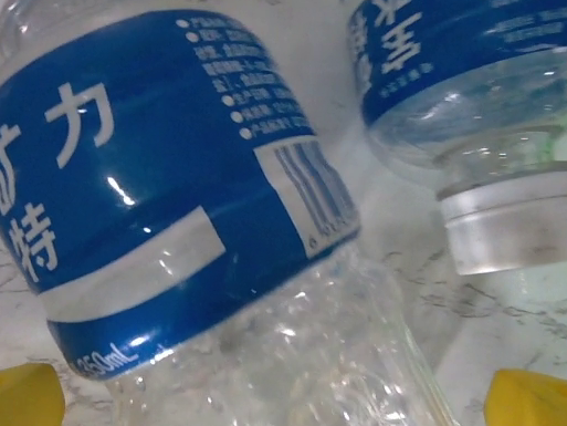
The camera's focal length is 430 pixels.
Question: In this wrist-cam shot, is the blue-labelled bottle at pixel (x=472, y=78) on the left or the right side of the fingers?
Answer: right

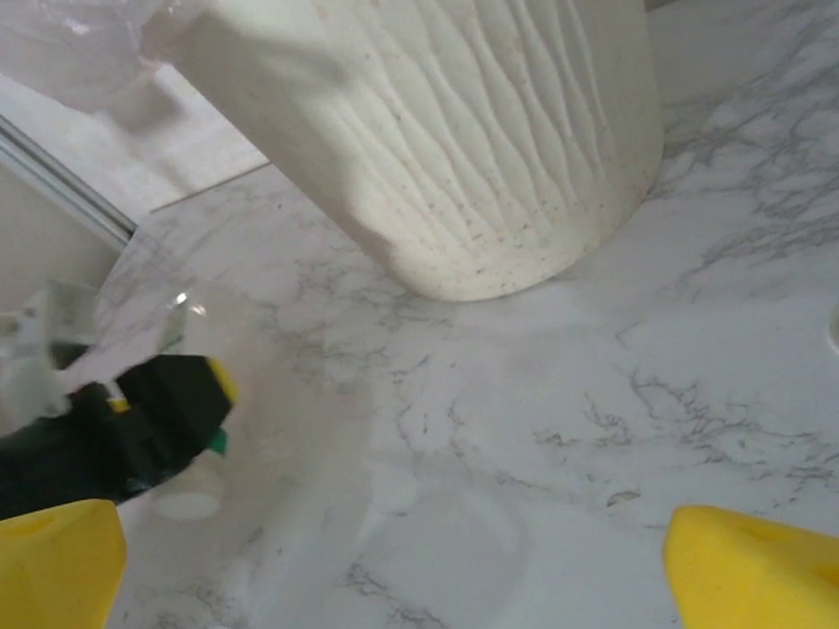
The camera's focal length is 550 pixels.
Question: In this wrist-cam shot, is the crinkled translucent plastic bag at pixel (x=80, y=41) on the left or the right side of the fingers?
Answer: left

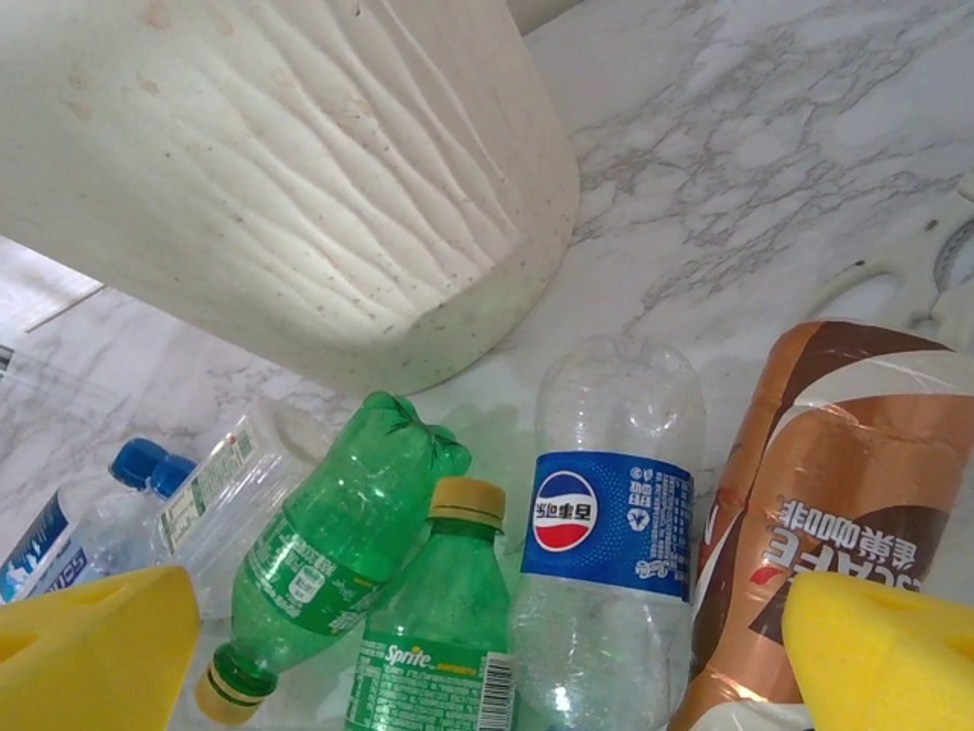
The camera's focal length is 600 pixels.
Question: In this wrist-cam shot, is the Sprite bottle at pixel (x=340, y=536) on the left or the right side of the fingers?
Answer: left

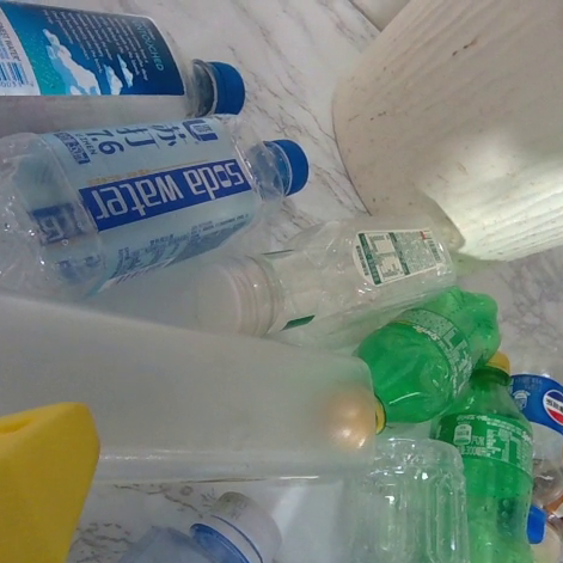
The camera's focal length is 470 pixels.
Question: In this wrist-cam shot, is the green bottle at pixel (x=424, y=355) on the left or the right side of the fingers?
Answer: right

